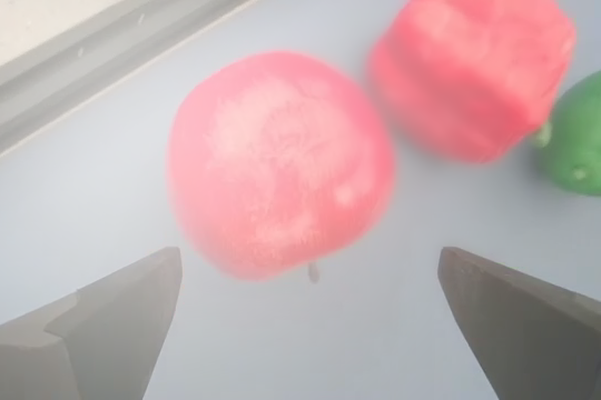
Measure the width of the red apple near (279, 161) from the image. about 7.3 cm
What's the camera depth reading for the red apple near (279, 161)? about 10.3 cm
